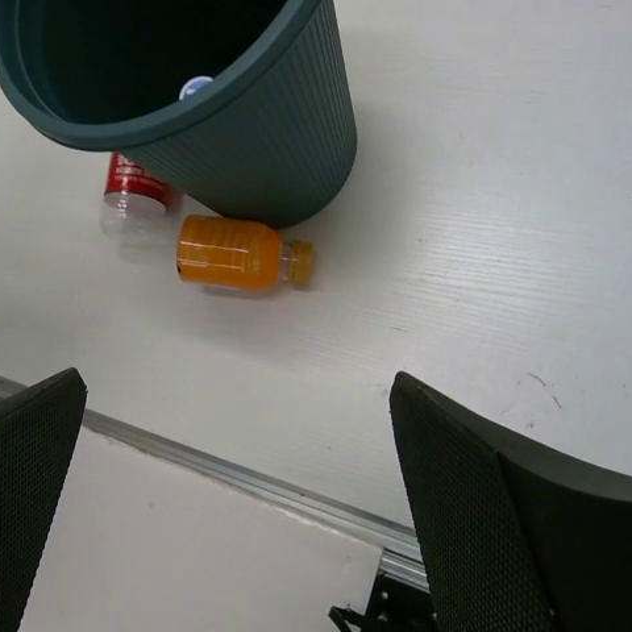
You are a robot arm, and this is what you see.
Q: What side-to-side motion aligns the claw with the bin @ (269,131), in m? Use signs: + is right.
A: +0.012
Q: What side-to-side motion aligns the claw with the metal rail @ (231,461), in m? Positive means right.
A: -0.019
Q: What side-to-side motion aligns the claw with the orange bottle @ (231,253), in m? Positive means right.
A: -0.018
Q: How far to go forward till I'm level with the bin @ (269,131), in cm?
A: 21.1
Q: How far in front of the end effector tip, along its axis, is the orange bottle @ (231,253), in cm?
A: 24.3
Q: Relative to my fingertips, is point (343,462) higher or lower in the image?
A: lower
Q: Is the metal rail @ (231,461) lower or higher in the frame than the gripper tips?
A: lower
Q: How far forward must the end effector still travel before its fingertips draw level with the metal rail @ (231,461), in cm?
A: 12.1
